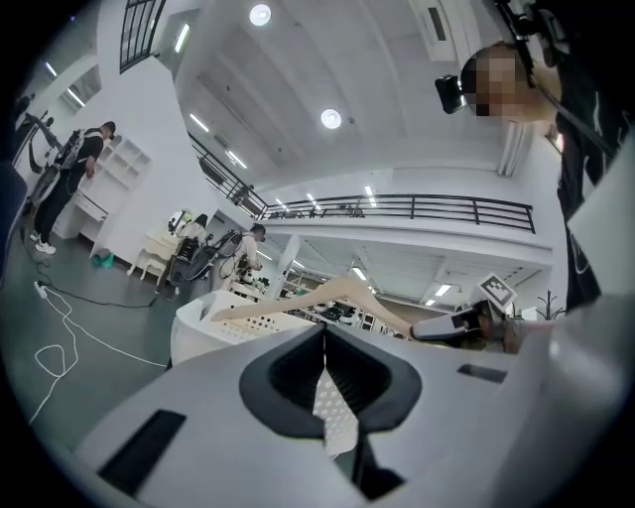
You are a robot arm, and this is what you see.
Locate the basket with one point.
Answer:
(214, 327)
